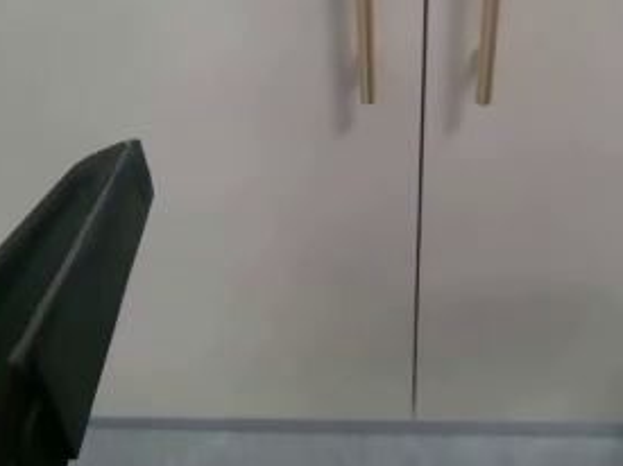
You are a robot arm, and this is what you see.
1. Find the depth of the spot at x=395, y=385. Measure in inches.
Depth: 30.8 in.
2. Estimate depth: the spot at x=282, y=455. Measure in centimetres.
Roughly 92.9 cm from the viewpoint.
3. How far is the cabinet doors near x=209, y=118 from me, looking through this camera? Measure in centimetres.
55.2 cm.
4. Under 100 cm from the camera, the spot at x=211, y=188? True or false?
True.
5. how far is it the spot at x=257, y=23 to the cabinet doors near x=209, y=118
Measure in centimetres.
About 9.1 cm, straight-line.
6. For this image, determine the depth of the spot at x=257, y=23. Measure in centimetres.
It's about 49.1 cm away.
